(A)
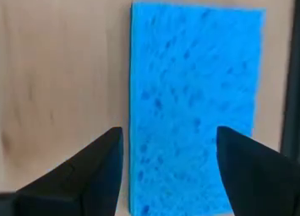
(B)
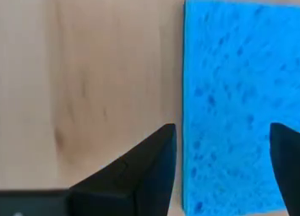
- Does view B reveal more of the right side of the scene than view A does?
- No.
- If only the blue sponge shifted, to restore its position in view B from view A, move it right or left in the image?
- Right.
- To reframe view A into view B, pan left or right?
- Left.
